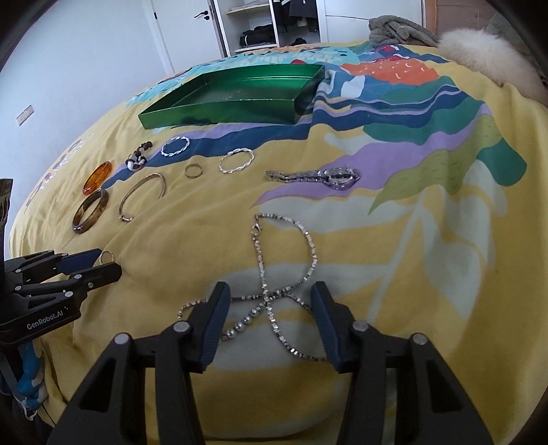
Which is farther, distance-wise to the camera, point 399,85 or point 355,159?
point 399,85

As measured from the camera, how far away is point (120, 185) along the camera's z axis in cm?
22.6

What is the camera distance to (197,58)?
1.562 metres

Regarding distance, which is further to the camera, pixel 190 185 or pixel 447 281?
pixel 190 185

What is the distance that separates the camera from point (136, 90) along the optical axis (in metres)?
1.532

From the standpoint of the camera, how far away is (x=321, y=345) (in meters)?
0.093

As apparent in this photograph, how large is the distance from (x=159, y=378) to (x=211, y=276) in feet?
0.273

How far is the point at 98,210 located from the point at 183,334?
244 mm

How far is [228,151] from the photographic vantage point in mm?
217

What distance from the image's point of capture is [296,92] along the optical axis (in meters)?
0.289

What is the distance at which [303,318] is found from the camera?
0.334 feet

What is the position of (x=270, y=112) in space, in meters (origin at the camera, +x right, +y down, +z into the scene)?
(-0.001, -0.140, 0.223)

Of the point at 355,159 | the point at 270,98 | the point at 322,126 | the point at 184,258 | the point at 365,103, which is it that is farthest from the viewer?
the point at 270,98

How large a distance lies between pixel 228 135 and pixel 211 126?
0.046 metres

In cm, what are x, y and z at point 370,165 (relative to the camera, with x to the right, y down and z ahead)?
(8.3, -5.5, 15.6)

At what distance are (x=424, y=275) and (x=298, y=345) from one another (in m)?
0.081

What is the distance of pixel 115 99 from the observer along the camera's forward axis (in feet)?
4.353

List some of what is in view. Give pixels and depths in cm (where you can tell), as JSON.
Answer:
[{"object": "silver watch", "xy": [315, 175], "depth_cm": 16.6}, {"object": "fur cushion", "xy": [486, 58]}, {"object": "silver chain necklace", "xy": [262, 270]}]
